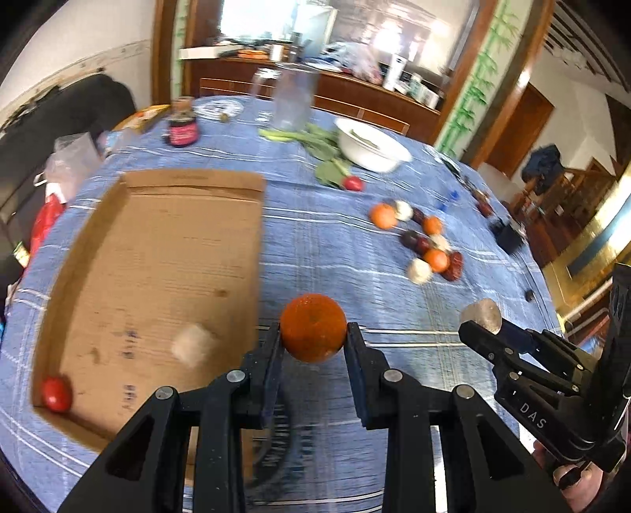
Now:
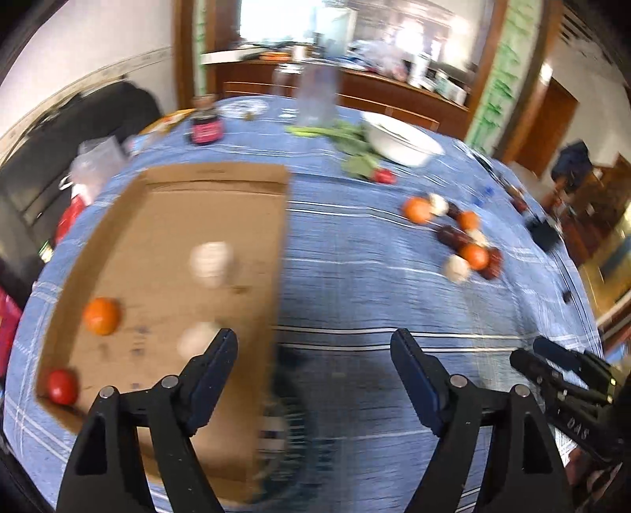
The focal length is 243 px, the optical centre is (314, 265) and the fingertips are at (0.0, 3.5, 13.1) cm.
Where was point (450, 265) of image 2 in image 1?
[413, 268]
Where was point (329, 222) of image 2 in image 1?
[301, 228]
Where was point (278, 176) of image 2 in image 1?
[254, 183]
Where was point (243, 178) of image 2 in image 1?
[221, 185]
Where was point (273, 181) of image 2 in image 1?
[249, 188]
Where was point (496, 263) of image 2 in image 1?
[457, 266]
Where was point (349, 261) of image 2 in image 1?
[320, 265]
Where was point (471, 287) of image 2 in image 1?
[433, 288]
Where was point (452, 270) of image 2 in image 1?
[415, 272]
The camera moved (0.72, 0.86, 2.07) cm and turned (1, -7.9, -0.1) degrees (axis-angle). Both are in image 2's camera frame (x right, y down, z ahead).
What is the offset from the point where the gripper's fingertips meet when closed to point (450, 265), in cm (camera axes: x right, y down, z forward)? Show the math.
Same point in image 1: (413, 268)
Lens distortion: too large to triangulate
Depth ≈ 23.2 cm
Right of the camera ≈ 14.7 cm
Down from the camera ≈ 0.0 cm
Offset = (right, down, depth) - fingertips = (14.7, 0.0, 23.2) - (0.0, 3.5, 13.1) = (14.7, -3.5, 10.1) cm
Between the fingers? no
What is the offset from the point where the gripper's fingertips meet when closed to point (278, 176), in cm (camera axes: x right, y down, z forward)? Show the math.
Same point in image 1: (254, 183)
Lens distortion: small
With the camera's turn undone = (254, 183) rotated by (-1, 7.9, 0.1) degrees = (289, 190)
Disparity in y = 190 - 176 = 14 px
Pixels from centre = 190 - 265 = -75 px
Depth = (focal length × move down - pixels from centre × move ahead) / disparity = (243 × 0.86 - (-75) × 2.07) / 14 = (208.98 - (-155.25)) / 14 = 364.23 / 14 = 26.0 cm
Right of the camera ≈ -4.1 cm
Down from the camera ≈ -10.1 cm
Offset = (right, down, depth) - fingertips = (-4.1, -10.1, 26.0) - (0.0, 3.5, 13.1) = (-4.1, -13.6, 12.9) cm
Between the fingers? no
